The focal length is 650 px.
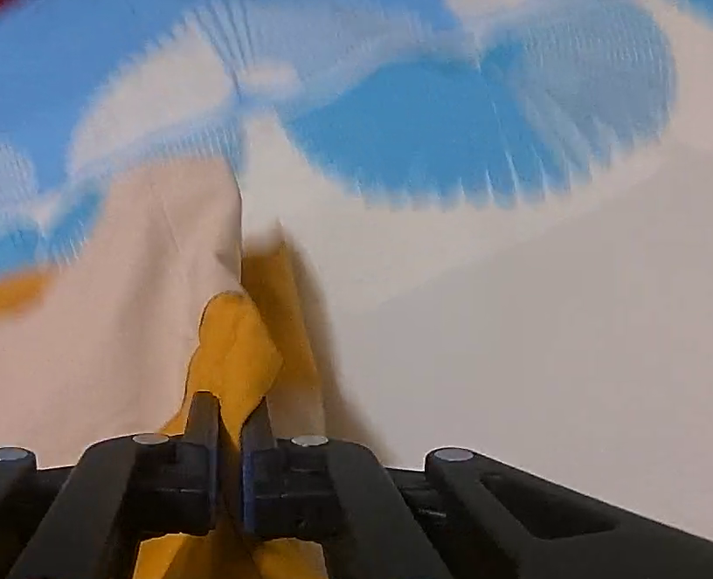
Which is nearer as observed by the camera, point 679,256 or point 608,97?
point 679,256

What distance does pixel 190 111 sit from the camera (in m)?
0.433

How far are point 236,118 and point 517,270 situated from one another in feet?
0.724

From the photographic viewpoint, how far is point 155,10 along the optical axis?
1.836 feet

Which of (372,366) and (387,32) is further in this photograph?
(387,32)

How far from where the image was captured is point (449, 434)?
248 mm

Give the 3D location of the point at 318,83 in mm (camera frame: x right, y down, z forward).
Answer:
(-23, -135, 417)

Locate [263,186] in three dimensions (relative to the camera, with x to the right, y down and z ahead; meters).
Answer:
(-0.052, -0.058, 0.363)

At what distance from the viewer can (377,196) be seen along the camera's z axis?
0.339 meters

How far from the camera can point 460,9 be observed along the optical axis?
17.57 inches

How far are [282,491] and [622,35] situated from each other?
0.402 meters

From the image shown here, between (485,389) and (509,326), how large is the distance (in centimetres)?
3.2

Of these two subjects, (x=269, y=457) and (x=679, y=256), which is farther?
(x=679, y=256)

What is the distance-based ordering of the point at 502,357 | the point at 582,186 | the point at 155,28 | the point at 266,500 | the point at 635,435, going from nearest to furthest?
the point at 266,500, the point at 635,435, the point at 502,357, the point at 582,186, the point at 155,28

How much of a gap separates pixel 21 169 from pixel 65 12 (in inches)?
11.34

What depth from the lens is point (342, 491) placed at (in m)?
0.086

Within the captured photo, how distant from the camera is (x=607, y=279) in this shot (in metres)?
0.276

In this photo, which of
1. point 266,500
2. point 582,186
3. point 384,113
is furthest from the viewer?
point 384,113

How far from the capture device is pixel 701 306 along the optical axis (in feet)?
0.841

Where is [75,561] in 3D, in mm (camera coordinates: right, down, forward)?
(-29, 30, 61)

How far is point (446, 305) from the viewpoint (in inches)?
11.29

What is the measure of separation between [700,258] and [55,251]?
355 mm

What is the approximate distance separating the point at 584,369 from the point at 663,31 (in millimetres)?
267
